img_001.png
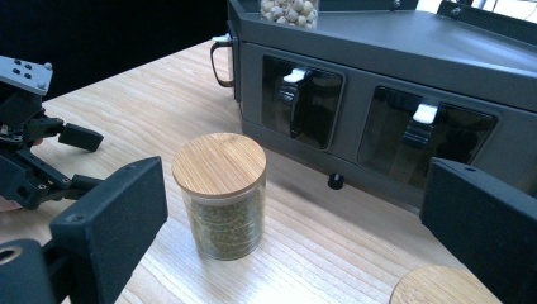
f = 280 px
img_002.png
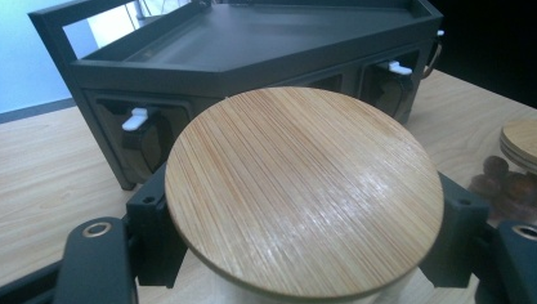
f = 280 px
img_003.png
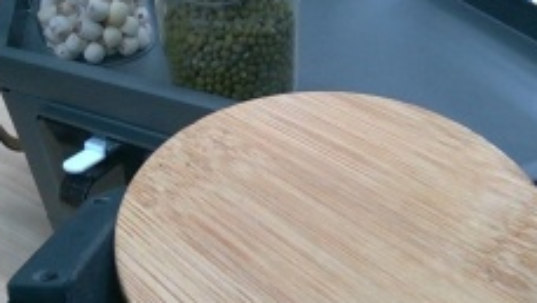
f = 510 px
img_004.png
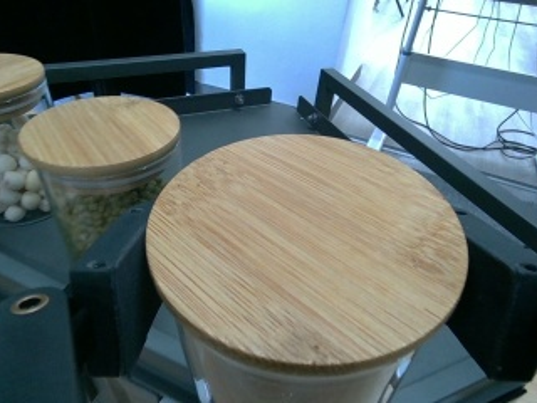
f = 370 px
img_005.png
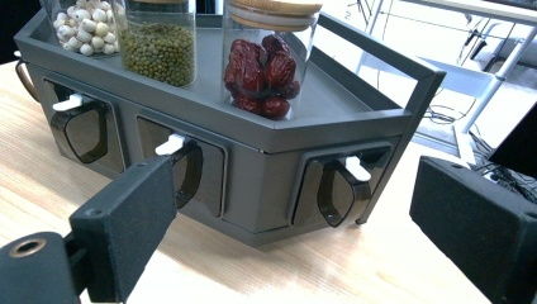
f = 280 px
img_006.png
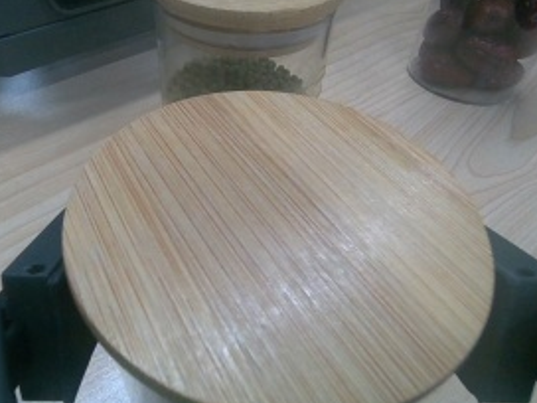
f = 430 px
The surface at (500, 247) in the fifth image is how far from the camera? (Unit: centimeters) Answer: 6.5 cm.
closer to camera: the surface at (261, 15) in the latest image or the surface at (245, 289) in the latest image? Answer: The surface at (245, 289) in the latest image is nearer the lens.
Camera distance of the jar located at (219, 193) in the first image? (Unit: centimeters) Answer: Somewhere near 17.4 cm.
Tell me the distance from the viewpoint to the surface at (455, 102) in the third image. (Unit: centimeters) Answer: Maybe 24.5 cm.
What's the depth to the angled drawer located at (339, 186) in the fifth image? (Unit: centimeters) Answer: 21.8 cm or so.
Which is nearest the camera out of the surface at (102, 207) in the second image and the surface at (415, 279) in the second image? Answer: I'd say the surface at (415, 279) in the second image.
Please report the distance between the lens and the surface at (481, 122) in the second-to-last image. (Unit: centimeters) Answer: It's about 199.0 cm away.
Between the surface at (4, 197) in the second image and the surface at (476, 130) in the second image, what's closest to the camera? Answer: The nearer one is the surface at (4, 197) in the second image.
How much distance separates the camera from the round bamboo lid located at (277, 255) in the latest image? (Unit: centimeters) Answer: Estimated at 6.7 cm.
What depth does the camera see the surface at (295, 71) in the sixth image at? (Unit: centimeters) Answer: I'd estimate 14.5 cm.
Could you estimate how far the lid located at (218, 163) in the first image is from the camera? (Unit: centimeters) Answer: Depth: 19.5 cm.
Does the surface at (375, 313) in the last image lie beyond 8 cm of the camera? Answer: No
